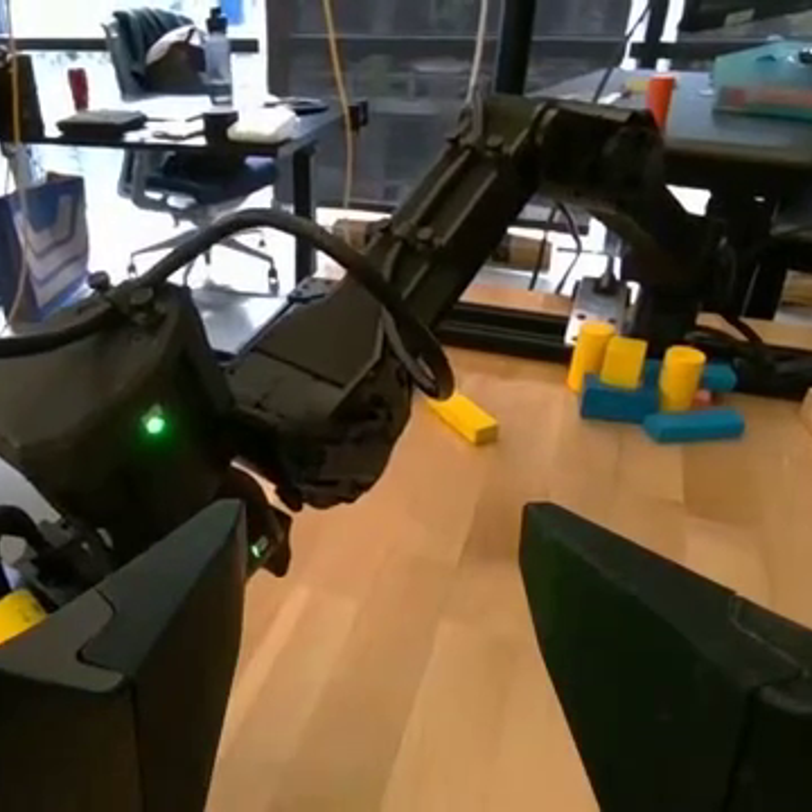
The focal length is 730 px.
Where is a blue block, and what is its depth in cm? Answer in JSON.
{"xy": [711, 425], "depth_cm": 58.2}
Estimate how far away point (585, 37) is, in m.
2.79
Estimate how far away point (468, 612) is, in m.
0.44
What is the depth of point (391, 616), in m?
0.44
